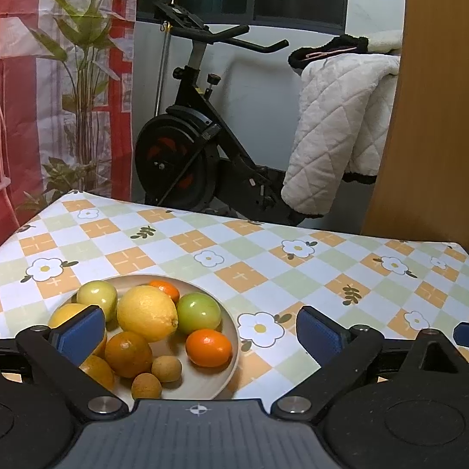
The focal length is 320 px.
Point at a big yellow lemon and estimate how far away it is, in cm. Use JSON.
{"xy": [145, 311], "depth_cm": 29.1}
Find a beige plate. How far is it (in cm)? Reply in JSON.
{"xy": [198, 383], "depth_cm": 28.2}
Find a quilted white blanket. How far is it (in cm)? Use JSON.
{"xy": [346, 97], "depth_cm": 74.4}
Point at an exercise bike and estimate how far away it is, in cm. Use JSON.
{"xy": [181, 169], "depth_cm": 137.9}
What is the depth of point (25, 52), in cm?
69.9
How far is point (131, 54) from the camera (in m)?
1.01
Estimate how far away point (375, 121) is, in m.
0.77
